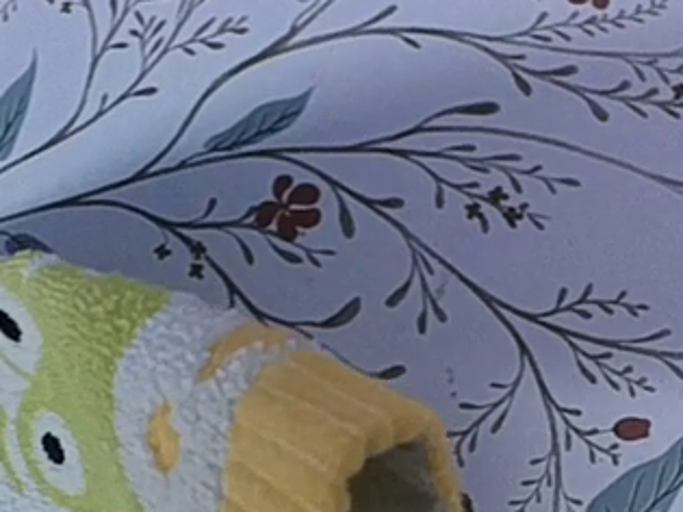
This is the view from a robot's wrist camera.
> Now find how far point (575, 341) is from point (634, 363). Answer in mm. A rough figure will do. Tell me briefly.
~14 millimeters
> Estimate the camera's range to point (629, 484). Answer in mm. A rough figure will do. Answer in a sentence.
That's 154 millimeters.
> From the camera, how far is point (504, 387)? Answer in mm. A rough figure will do. Tell me briefly.
Approximately 162 millimeters.
